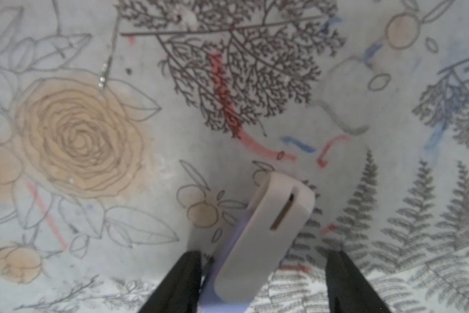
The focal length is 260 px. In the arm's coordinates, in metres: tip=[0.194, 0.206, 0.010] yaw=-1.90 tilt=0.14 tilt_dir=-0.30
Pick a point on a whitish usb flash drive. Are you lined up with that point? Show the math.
Whitish usb flash drive: pixel (273, 220)
Where the gripper would land: (265, 265)
Error right in the image ≈ 0.003 m
Error up in the image ≈ 0.024 m
Image right, in the arm's axes = (cos(yaw), sin(yaw)) = (cos(-1.90), sin(-1.90)) = (-0.323, -0.946)
Image up, in the arm's axes = (-sin(yaw), cos(yaw)) = (0.946, -0.323)
Move = error right · image right + error up · image up = 0.003 · (-0.323, -0.946) + 0.024 · (0.946, -0.323) = (0.022, -0.011) m
New position = tip + move = (0.194, 0.206) + (0.022, -0.011) = (0.216, 0.195) m
Distance to move = √(0.022² + (-0.011)²) = 0.025 m
Lined up (within 0.02 m)? 0.025 ≥ 0.02, so no
